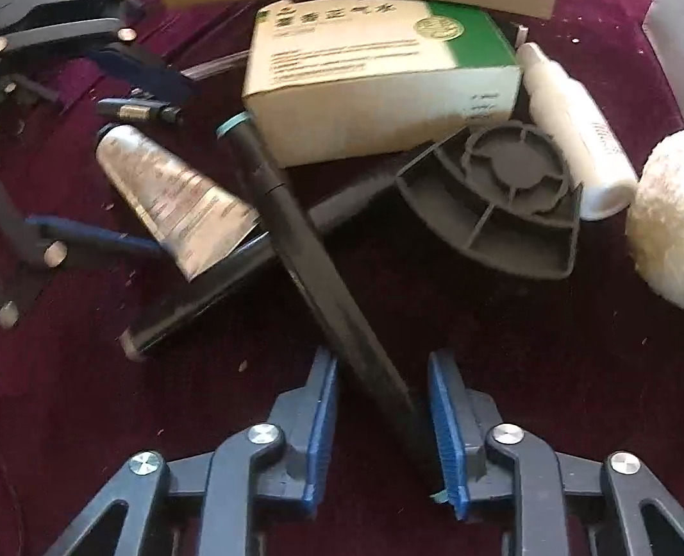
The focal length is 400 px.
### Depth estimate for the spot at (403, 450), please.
11.7 cm

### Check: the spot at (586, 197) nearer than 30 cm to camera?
yes

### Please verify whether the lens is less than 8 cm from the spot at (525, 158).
no

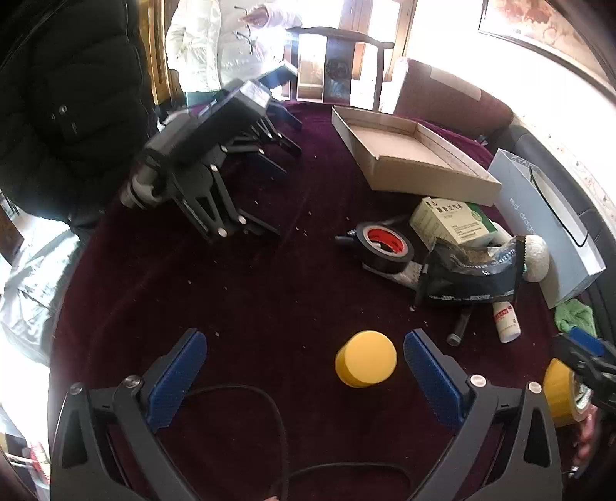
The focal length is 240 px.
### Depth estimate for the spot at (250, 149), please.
24.7 cm

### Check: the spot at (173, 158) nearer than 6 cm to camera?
no

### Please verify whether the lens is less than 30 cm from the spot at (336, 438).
yes

